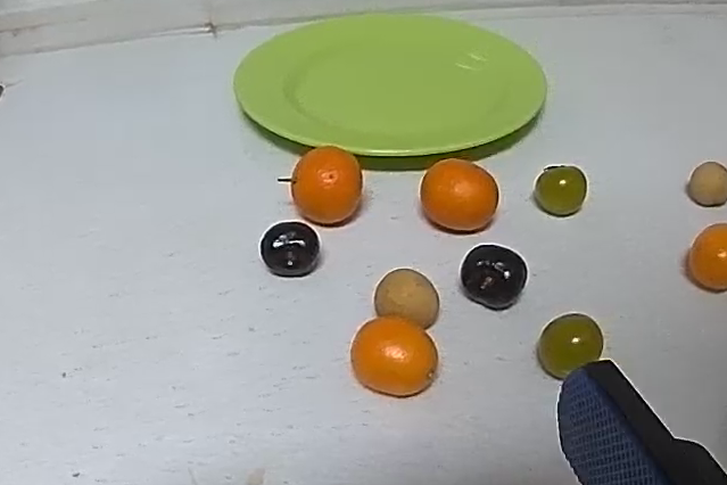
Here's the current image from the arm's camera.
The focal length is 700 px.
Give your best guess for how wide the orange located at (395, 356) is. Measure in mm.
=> About 34 mm
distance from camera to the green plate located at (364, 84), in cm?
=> About 50.0 cm
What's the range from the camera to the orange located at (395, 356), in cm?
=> About 25.9 cm
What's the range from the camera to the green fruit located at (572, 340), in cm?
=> About 25.7 cm
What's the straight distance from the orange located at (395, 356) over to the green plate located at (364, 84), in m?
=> About 0.275 m
